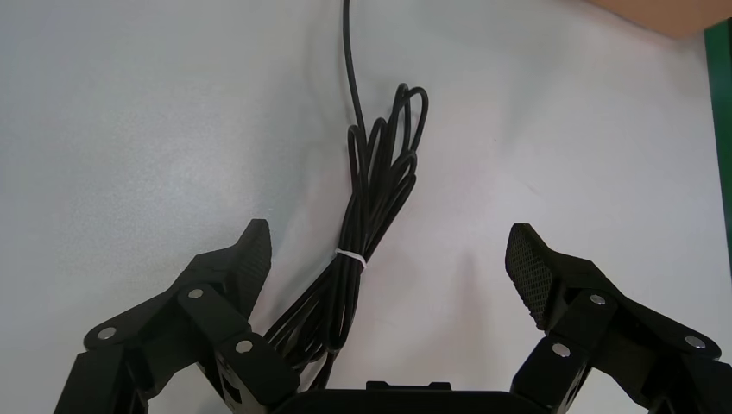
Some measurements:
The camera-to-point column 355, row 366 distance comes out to 171 millimeters.
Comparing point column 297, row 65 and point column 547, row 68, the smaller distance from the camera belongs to point column 297, row 65.
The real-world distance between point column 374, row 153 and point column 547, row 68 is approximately 128 millimeters.
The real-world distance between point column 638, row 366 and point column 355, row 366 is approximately 112 millimeters.
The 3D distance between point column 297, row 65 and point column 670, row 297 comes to 260 millimeters.
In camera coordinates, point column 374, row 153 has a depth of 183 millimeters.
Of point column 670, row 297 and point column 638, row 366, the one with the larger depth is point column 670, row 297.
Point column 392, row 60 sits 196 millimeters from the camera.
